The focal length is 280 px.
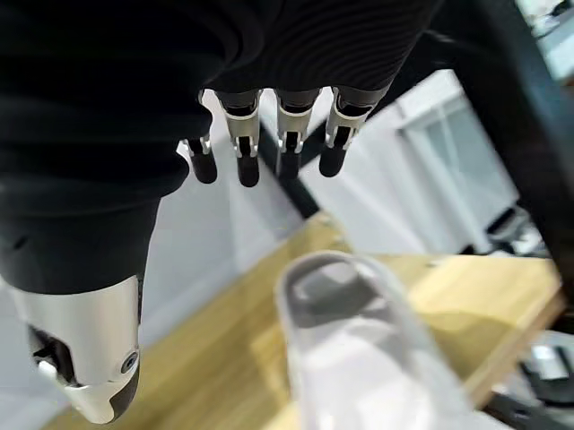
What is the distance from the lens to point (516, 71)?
0.14m

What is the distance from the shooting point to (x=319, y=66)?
0.07 meters

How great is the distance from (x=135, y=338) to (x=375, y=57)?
9.8cm

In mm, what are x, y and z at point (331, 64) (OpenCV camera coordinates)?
(15, -42, 72)

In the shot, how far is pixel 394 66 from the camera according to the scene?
7.7cm

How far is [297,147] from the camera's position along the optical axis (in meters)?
0.16

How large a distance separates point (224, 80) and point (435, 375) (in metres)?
0.15

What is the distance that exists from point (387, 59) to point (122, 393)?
11.8 cm

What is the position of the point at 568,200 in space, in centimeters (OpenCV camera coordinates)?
(16.3, -1.6, 15.5)

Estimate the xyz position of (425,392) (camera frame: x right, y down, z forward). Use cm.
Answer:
(6.9, 7.4, 12.8)

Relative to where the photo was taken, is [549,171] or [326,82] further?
[549,171]

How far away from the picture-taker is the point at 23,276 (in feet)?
0.18

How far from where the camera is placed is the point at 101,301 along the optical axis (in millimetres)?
64

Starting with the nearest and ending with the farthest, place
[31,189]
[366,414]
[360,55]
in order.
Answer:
[31,189], [360,55], [366,414]

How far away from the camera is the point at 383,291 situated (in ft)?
0.57

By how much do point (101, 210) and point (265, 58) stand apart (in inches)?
2.00

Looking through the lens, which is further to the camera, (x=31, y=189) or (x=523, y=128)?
(x=523, y=128)

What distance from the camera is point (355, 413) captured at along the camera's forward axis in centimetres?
13.7

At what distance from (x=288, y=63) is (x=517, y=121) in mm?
150

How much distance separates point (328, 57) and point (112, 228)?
0.208ft

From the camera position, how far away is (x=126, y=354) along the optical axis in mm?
77

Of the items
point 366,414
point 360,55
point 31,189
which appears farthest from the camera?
point 366,414

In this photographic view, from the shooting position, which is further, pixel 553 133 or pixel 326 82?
pixel 553 133
